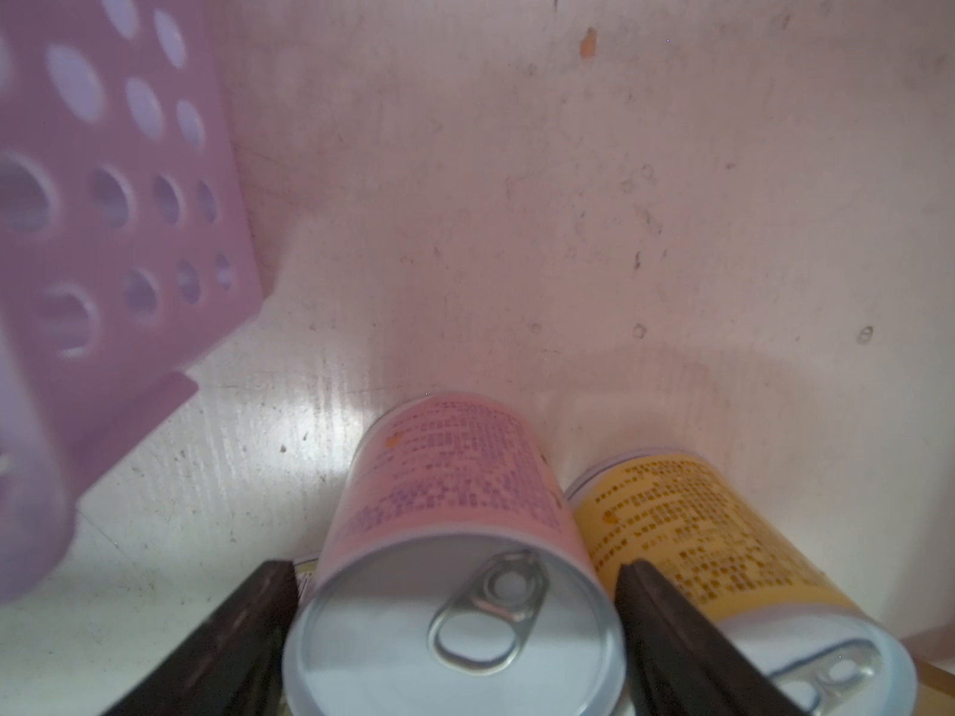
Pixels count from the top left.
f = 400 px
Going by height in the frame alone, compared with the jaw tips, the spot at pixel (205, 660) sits lower.
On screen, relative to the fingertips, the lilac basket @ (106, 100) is higher.
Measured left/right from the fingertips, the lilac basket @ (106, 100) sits 5.9 centimetres left.
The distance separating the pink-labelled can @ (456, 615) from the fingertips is 1.1 centimetres.
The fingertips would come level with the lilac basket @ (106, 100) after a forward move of 1.2 centimetres.
